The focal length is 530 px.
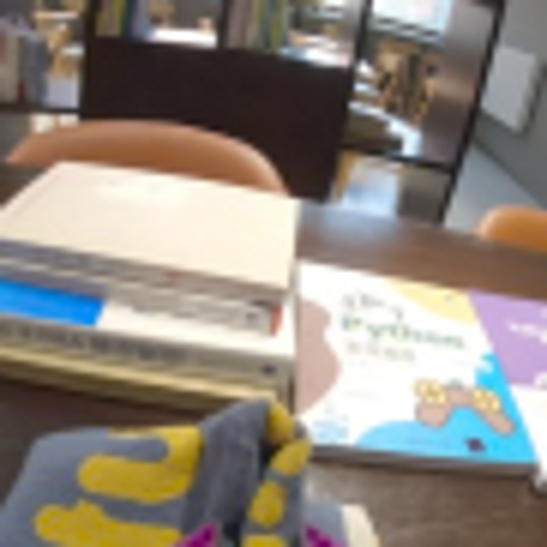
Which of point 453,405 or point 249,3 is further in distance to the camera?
point 249,3

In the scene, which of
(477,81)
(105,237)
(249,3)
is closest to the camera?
(105,237)

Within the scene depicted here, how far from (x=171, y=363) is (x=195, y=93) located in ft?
3.833

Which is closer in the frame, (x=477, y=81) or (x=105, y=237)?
(x=105, y=237)

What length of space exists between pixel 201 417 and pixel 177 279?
9.4 cm

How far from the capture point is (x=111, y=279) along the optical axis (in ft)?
1.142

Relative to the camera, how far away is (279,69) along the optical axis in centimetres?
131.8

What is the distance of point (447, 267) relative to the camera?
2.038 ft

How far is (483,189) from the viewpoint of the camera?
3.935m

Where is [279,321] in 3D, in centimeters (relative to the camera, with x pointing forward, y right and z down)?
(35.0, 0.4, 3.2)

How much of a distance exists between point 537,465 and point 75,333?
1.123 ft

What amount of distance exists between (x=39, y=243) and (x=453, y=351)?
1.140ft

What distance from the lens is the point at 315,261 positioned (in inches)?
22.22

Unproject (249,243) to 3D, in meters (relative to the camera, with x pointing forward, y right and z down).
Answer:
(0.383, -0.017, -0.022)

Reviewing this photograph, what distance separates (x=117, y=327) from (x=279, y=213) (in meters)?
0.172

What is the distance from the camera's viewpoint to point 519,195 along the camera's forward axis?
404.1 cm

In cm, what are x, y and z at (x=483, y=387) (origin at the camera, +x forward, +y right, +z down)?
(40.2, 17.4, 9.1)

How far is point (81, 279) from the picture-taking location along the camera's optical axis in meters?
0.347

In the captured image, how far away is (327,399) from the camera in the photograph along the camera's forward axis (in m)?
0.363

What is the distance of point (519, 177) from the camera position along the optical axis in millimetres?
4175

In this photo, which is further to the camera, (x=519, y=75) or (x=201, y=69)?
(x=519, y=75)

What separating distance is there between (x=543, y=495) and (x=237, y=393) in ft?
0.785

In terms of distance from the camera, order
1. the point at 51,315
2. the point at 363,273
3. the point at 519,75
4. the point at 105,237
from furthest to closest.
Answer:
the point at 519,75 → the point at 363,273 → the point at 105,237 → the point at 51,315
